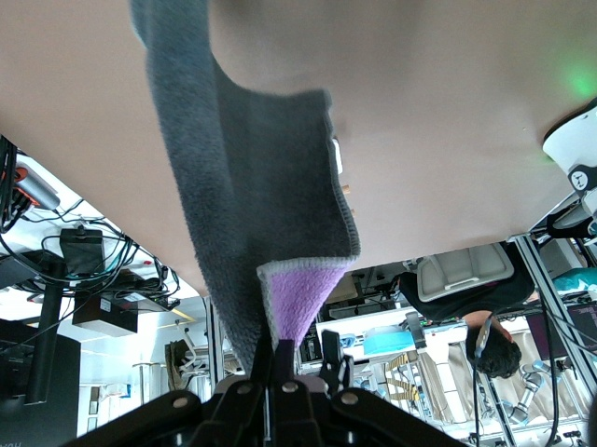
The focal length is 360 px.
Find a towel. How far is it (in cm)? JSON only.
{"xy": [252, 154], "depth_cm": 21.8}
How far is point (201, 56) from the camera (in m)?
0.234
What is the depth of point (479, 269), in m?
1.436
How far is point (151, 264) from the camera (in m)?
0.985
